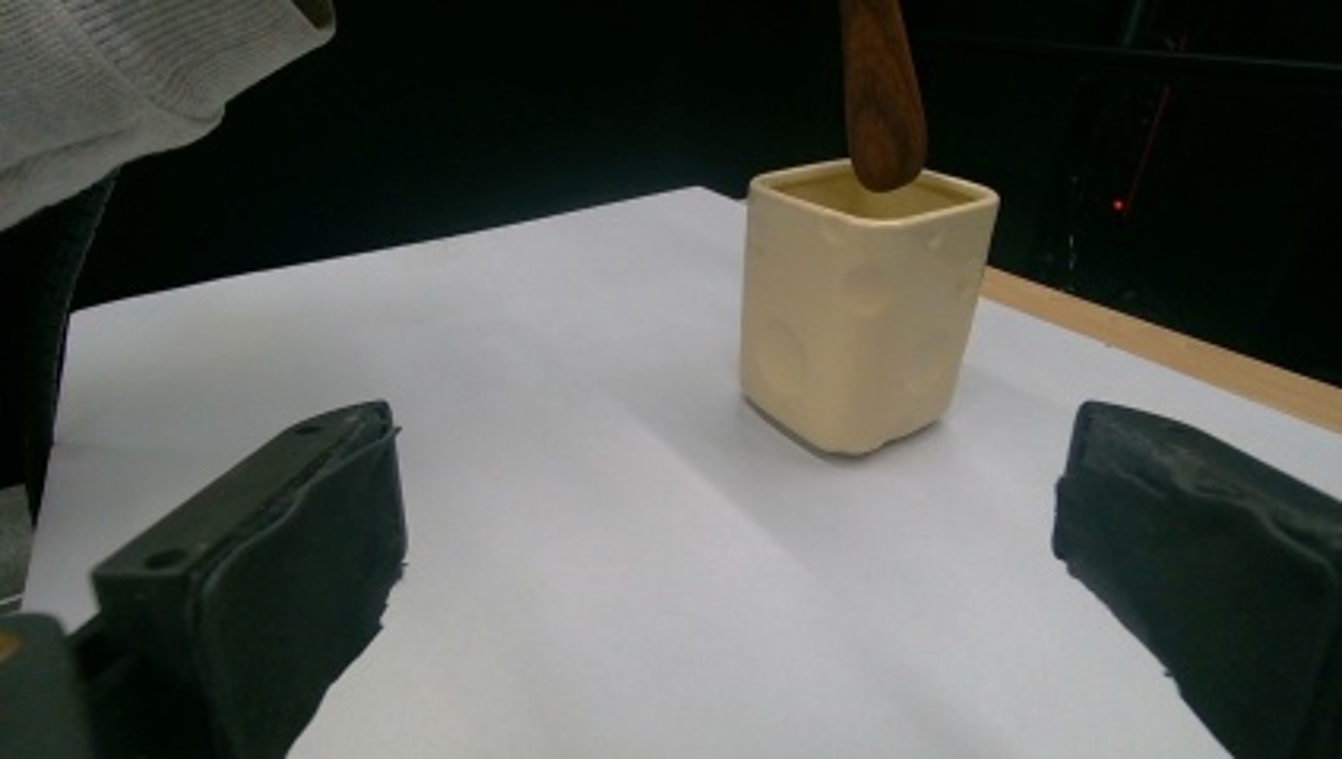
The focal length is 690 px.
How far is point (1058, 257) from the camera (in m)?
1.702
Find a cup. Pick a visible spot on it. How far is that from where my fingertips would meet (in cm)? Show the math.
Where the fingertips would meet: at (724, 419), depth: about 11.2 cm
Cup: at (862, 311), depth: about 26.1 cm
Forward = object depth - fingertip depth = 26.1 - 11.2 = 14.9 cm
Right of the fingertips: about 6.4 cm
Down from the fingertips: about -3.2 cm
Straight-line distance = sqrt(forward^2 + right^2 + down^2) = sqrt(14.9^2 + 6.4^2 + (-3.2)^2) = 16.5 cm
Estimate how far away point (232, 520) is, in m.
0.061
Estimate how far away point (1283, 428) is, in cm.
32.6
